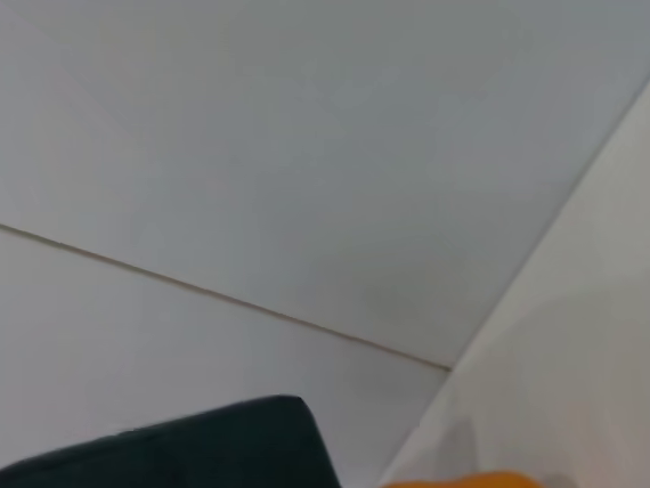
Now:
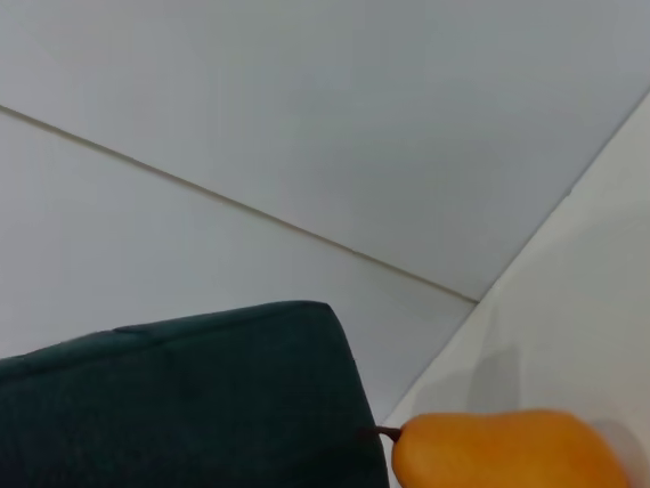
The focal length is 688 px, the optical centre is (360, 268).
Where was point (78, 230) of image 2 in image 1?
[84, 330]
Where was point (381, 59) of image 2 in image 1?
[346, 166]
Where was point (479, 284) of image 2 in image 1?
[451, 353]
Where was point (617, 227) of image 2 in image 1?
[563, 301]
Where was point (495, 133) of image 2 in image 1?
[453, 221]
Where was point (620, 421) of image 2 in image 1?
[570, 479]
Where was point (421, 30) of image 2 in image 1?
[378, 139]
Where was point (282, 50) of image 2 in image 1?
[259, 164]
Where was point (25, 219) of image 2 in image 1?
[37, 323]
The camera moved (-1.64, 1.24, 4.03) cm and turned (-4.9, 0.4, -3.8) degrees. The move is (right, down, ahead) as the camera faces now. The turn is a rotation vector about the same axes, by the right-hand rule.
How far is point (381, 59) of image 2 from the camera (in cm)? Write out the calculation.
Match in image 1: (346, 166)
Lens distortion: small
With the camera's turn undone = (346, 166) rotated by (4.9, -0.4, 3.8) degrees = (350, 104)
Disparity in y = 104 - 59 = 45 px
Pixels from centre = 104 - 268 = -164 px
Depth = (focal length * move down - pixels from centre * move ahead) / disparity = (688 * 1.24 - (-164) * 4.03) / 45 = (853.12 - (-660.92)) / 45 = 1514.04 / 45 = 33.6 cm
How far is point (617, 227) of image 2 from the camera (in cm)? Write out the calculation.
Match in image 1: (563, 301)
Lens distortion: small
With the camera's turn undone = (563, 301) rotated by (4.9, -0.4, 3.8) degrees = (557, 255)
Disparity in x = 557 - 617 = -60 px
Pixels from centre = 557 - 360 = 197 px
Depth = (focal length * move right - pixels from centre * move ahead) / disparity = (688 * (-1.64) - 197 * 4.03) / (-60) = (-1128.32 - 793.91) / (-60) = -1922.23 / (-60) = 32.0 cm
